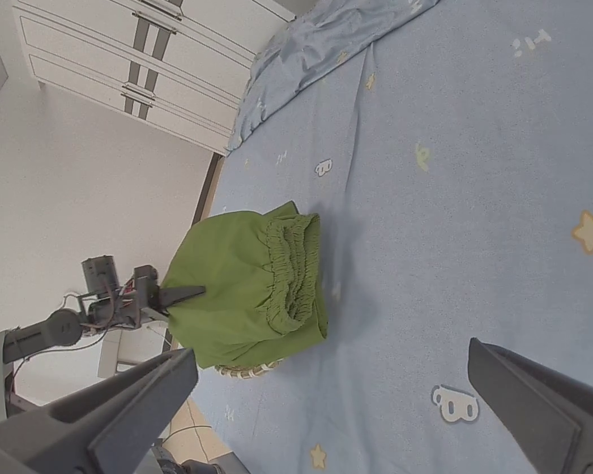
The spot at pixel [259, 98] is further than the spot at pixel [327, 85] by how much (metres)? 0.264 m
How far off is the spot at pixel [238, 88] from whoever took this picture (metres)? 1.590 m
Is it the spot at pixel [342, 323] or the spot at pixel [95, 20] that's closer to the camera? The spot at pixel [342, 323]
depth from camera for the spot at pixel [337, 355]
Report lengths in metres. 0.390 m
